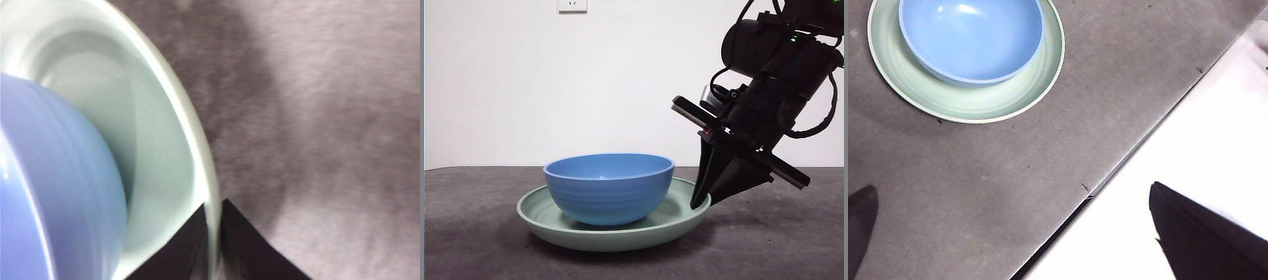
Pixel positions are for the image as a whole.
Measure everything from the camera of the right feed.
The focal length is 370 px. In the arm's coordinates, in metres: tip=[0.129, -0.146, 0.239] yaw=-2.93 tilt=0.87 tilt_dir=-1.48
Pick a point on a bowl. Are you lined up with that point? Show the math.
Bowl: at (970, 20)
Where the gripper would land, going straight down: (981, 265)
Gap right in the picture ~ -0.023 m
Gap up in the picture ~ 0.250 m
Picture right, in the arm's axes = (cos(yaw), sin(yaw)) = (cos(-2.93), sin(-2.93)) = (-0.978, -0.210)
Picture up, in the arm's axes = (-sin(yaw), cos(yaw)) = (0.210, -0.978)
Move = gap right * picture right + gap up * picture up = -0.023 * (-0.978, -0.210) + 0.250 * (0.210, -0.978) = (0.075, -0.240) m
Target = tip + move = (0.129, -0.146) + (0.075, -0.240) = (0.204, -0.386) m
Distance to move = sqrt(0.075**2 + (-0.240)**2) = 0.251 m
Lined up (within 0.02 m)? 0.251 >= 0.02, so no
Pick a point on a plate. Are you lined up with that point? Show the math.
Plate: at (962, 103)
Where the gripper would land, going straight down: (981, 265)
Gap right in the picture ~ -0.026 m
Gap up in the picture ~ 0.148 m
Picture right, in the arm's axes = (cos(yaw), sin(yaw)) = (cos(-2.93), sin(-2.93)) = (-0.978, -0.210)
Picture up, in the arm's axes = (-sin(yaw), cos(yaw)) = (0.210, -0.978)
Move = gap right * picture right + gap up * picture up = -0.026 * (-0.978, -0.210) + 0.148 * (0.210, -0.978) = (0.057, -0.139) m
Target = tip + move = (0.129, -0.146) + (0.057, -0.139) = (0.186, -0.285) m
Distance to move = sqrt(0.057**2 + (-0.139)**2) = 0.150 m
Lined up (within 0.02 m)? 0.150 >= 0.02, so no
